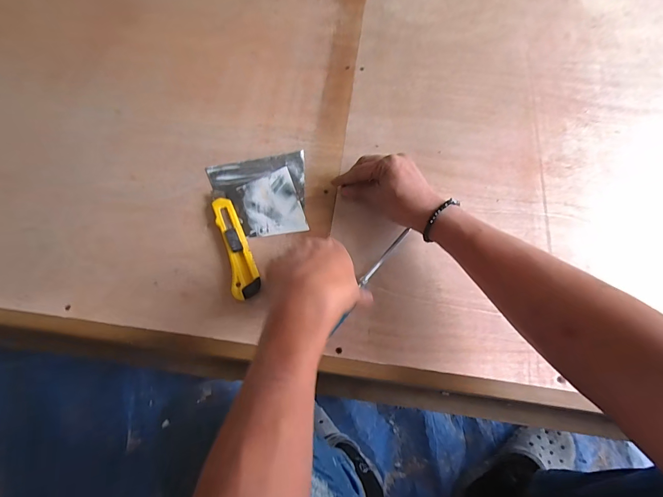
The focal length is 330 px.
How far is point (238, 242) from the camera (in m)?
0.439
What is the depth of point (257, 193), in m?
0.480
